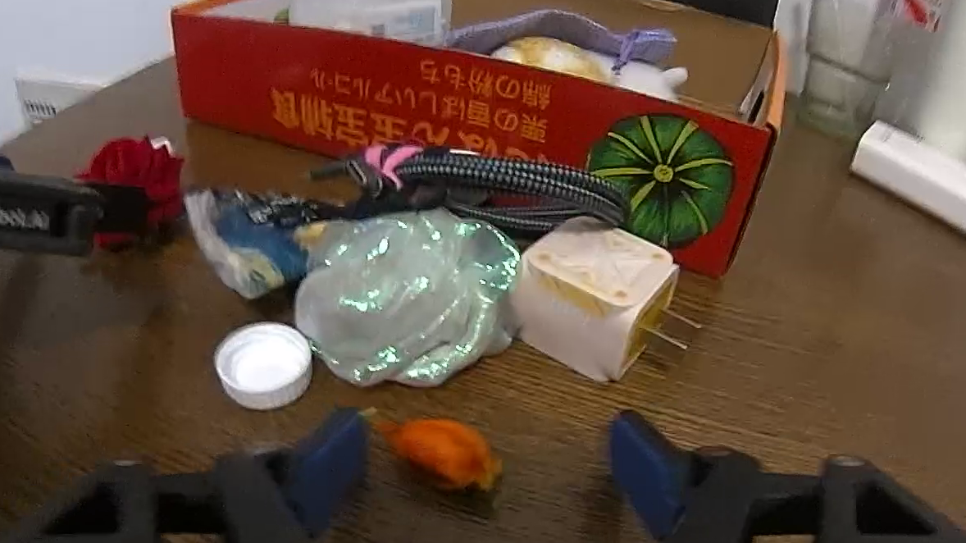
In actual dimensions, is the bottle cap at (263, 364) or the shiny plastic wrap at (399, 298) shorter in length?
the bottle cap
How must the bottle cap at (263, 364) translate in the camera frame (left/right, up/down, forward/back) to arrive where the shiny plastic wrap at (399, 298) is?
right: 0.045 m, up: 0.021 m, back: 0.012 m
